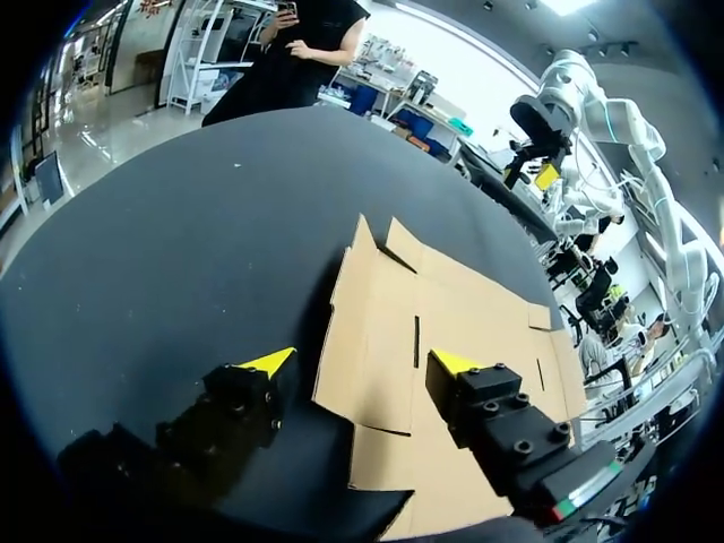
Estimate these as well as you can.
**Question:** Check whether the distance from the camera to the point at (422, 94) exceeds 91 inches.
**Answer:** Yes.

**Question:** Check whether the distance from the camera to the point at (239, 329) exceeds 10 inches.
**Answer:** No.

**Question:** Check whether the distance from the camera to the point at (467, 134) exceeds 200 inches.
**Answer:** No.

**Question:** Check whether the distance from the camera to the point at (413, 290) exceeds 3 inches.
**Answer:** Yes.

**Question:** Check whether the distance from the camera to the point at (198, 277) exceeds 10 inches.
**Answer:** No.

**Question:** Check whether the distance from the camera to the point at (397, 75) exceeds 100 inches.
**Answer:** Yes.

